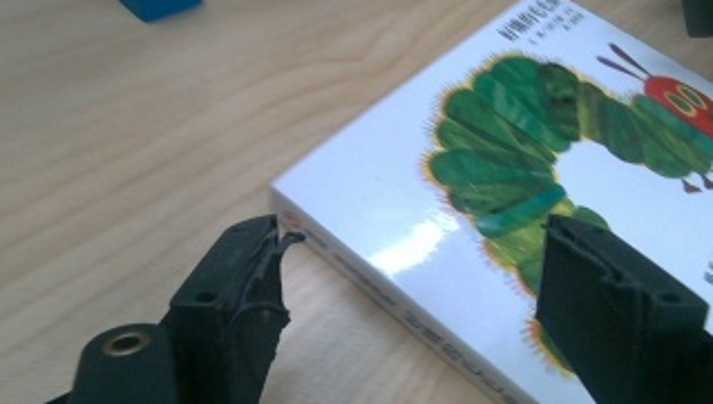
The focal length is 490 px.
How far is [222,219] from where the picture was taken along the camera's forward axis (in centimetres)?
15.4

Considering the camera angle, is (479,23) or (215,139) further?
(479,23)

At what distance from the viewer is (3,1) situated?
0.19 meters

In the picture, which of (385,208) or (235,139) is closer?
(385,208)

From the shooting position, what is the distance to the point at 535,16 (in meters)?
0.22

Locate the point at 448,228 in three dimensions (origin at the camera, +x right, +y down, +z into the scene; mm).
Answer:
(28, 8, 146)

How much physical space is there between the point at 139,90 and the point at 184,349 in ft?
0.45

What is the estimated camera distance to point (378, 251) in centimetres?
13.9

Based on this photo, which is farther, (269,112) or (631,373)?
(269,112)

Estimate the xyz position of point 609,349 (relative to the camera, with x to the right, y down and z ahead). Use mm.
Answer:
(40, 24, 76)

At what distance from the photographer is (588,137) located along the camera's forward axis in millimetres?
180

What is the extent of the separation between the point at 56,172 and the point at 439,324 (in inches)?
5.01

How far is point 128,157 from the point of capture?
0.530 feet

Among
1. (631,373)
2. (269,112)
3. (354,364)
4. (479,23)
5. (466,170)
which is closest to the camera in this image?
(631,373)

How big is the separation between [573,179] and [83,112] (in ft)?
0.56

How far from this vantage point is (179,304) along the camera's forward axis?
0.223 feet

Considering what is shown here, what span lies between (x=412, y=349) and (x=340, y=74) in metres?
0.11

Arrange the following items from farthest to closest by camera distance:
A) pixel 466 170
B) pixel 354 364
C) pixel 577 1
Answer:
pixel 577 1 > pixel 466 170 > pixel 354 364

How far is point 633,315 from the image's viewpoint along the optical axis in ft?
0.23

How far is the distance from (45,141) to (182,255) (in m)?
0.06

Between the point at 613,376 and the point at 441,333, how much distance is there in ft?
0.20

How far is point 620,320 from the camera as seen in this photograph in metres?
0.07

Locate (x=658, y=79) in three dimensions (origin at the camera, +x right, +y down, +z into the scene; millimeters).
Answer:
(130, -53, 209)
